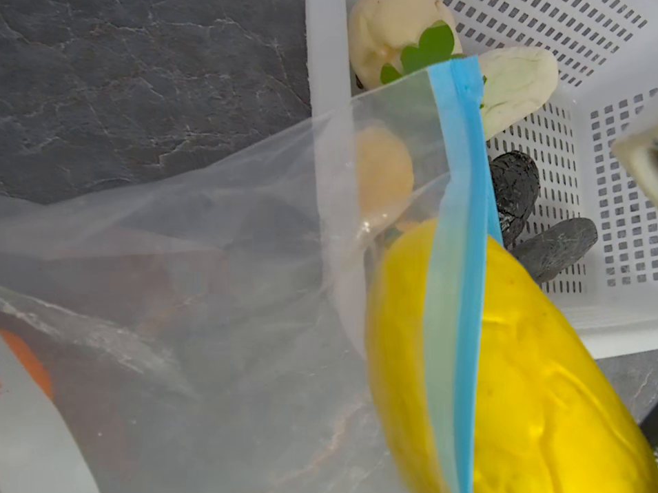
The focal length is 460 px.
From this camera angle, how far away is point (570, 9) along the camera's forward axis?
33.8 centimetres

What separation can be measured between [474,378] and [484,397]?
0.014 meters

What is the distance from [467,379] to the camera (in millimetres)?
85

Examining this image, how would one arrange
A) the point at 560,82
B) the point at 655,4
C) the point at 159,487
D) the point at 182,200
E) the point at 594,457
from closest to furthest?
the point at 594,457 < the point at 159,487 < the point at 182,200 < the point at 655,4 < the point at 560,82

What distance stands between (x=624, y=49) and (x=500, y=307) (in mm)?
395

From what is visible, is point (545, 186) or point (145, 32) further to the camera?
point (545, 186)

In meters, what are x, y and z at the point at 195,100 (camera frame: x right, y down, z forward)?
(-0.066, -0.071, 0.289)

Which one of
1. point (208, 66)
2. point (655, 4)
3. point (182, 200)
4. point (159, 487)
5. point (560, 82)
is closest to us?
point (159, 487)

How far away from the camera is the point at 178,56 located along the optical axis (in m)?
0.290

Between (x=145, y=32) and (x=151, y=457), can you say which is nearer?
(x=151, y=457)

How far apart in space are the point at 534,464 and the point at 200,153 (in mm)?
239

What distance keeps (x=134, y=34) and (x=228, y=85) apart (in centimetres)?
4.6

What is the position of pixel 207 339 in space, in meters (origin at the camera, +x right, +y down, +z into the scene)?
(-0.059, 0.046, 0.264)

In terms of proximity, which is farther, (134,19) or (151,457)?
(134,19)

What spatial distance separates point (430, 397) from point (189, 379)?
0.622 ft

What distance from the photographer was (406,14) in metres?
0.269

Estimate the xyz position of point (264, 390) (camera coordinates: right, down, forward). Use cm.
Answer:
(-3.3, 7.5, 26.9)

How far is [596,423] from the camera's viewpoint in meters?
0.091

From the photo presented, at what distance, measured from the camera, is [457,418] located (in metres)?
0.085

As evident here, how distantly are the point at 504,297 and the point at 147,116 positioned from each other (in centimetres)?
22.9

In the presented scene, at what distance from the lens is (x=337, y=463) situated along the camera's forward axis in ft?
0.902

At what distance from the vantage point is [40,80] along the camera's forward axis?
263mm

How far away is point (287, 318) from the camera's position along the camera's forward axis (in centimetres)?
28.3
